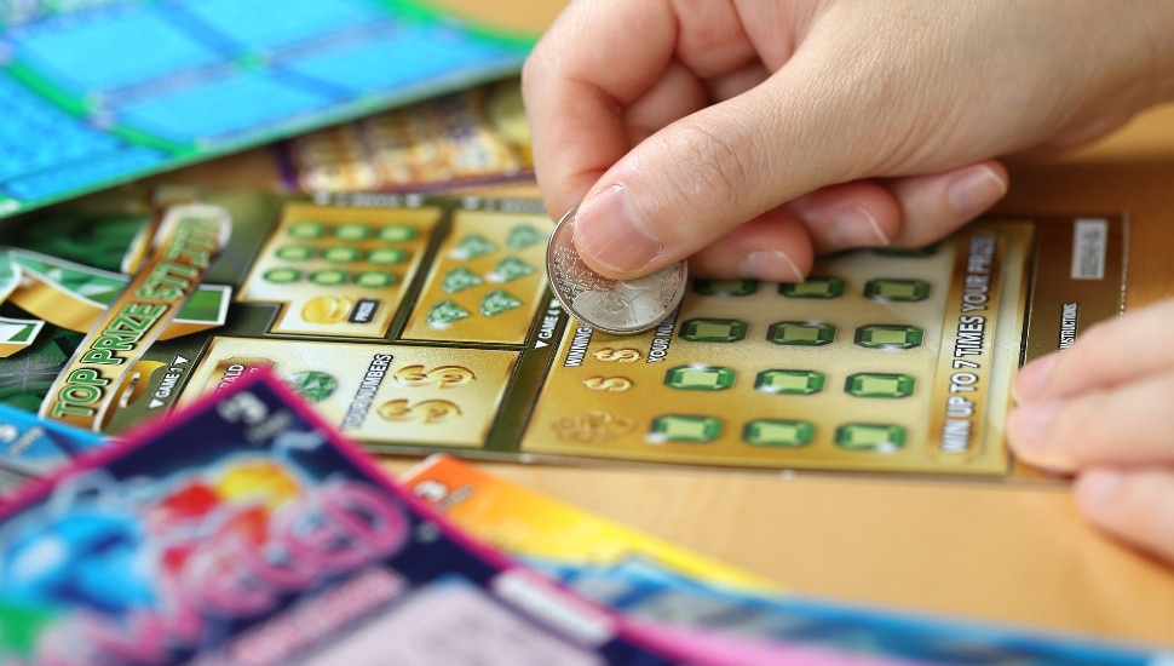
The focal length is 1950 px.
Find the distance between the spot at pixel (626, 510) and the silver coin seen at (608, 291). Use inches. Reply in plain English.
Close to 2.2 in.
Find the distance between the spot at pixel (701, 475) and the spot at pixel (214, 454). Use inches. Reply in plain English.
Close to 3.0 in.
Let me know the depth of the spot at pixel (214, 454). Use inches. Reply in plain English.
That's 11.7 in.
